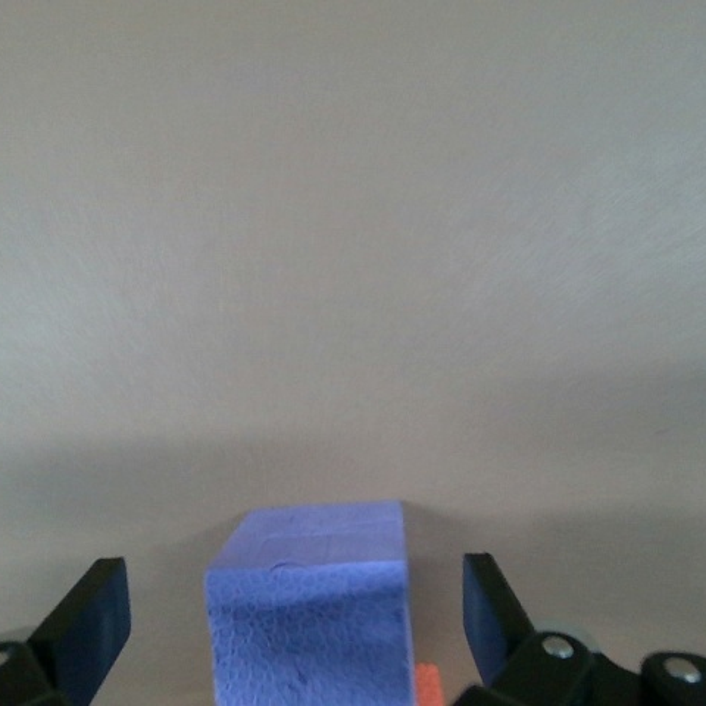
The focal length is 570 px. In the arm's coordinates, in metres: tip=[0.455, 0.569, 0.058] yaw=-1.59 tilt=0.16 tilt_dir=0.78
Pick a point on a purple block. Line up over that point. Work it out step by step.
Purple block: pixel (311, 603)
Where the gripper would land: (298, 562)
Gap right in the picture ≈ 0.005 m
Gap up in the picture ≈ -0.006 m
Picture right, in the arm's axes = (cos(yaw), sin(yaw)) = (cos(-1.59), sin(-1.59)) = (-0.019, -1.000)
Picture up, in the arm's axes = (-sin(yaw), cos(yaw)) = (1.000, -0.019)
Move = gap right × picture right + gap up × picture up = 0.005 × (-0.019, -1.000) + (-0.006) × (1.000, -0.019) = (-0.006, -0.005) m
Goal = tip + move = (0.455, 0.569) + (-0.006, -0.005) = (0.449, 0.564) m
Distance to move = √((-0.006)² + (-0.005)²) = 0.008 m
Lined up before the move (within 0.02 m)? 0.008 < 0.02, so yes
